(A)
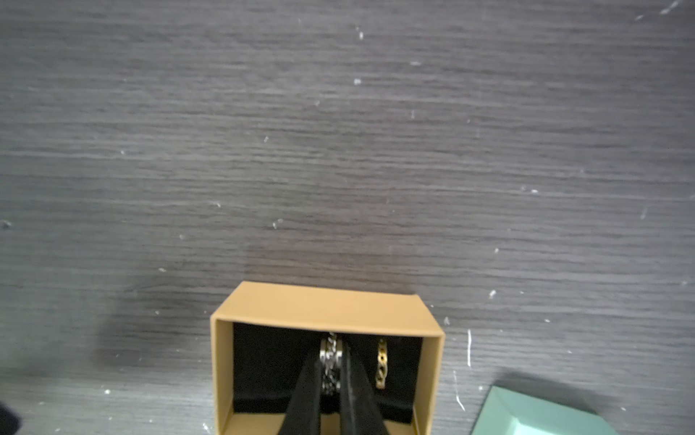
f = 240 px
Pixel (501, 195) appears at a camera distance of 9.4 cm.
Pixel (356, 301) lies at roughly 9.4 cm from the camera.
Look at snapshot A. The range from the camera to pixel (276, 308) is 8.5 cm.
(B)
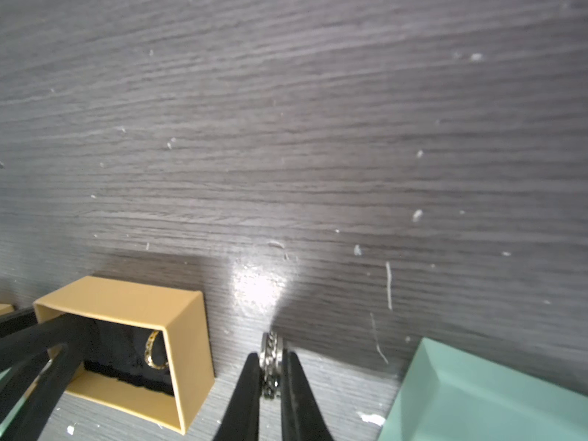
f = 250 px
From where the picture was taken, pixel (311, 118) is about 8.2 cm away.
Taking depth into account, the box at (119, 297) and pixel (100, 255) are 3.2 cm apart.
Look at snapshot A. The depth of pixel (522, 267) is 9.8 cm.
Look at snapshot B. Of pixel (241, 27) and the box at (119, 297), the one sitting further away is the box at (119, 297).
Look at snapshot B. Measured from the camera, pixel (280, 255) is 9.7 cm away.
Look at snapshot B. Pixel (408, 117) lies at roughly 7.6 cm from the camera.
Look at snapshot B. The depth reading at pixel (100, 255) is 12.5 cm.
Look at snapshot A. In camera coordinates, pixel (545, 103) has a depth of 8.7 cm.
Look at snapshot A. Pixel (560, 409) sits 10.4 cm from the camera.
